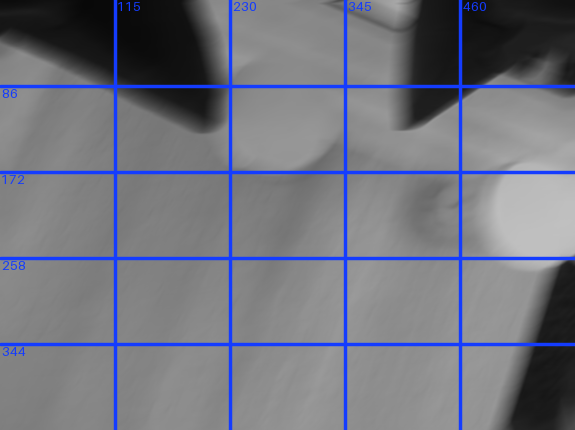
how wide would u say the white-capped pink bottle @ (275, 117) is 1.0 inches
